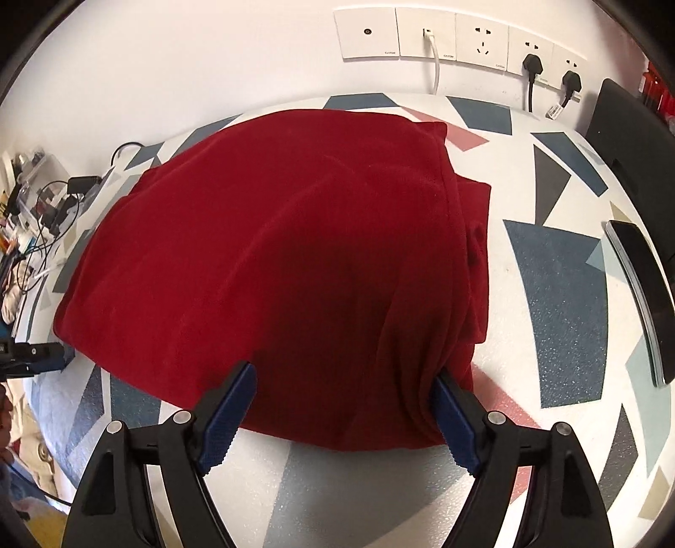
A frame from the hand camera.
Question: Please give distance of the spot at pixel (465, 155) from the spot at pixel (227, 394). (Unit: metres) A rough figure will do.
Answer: Somewhere around 0.25 m.

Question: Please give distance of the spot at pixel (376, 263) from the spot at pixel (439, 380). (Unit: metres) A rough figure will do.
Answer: Somewhere around 0.06 m.

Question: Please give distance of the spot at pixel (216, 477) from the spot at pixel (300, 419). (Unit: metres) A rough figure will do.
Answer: Somewhere around 0.07 m.

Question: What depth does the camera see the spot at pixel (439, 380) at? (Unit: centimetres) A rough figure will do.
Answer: I'd say 9 cm.

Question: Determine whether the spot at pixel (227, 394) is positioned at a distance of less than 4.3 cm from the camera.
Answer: no

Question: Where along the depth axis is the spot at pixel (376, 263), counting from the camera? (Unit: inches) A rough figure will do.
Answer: Roughly 5 in.

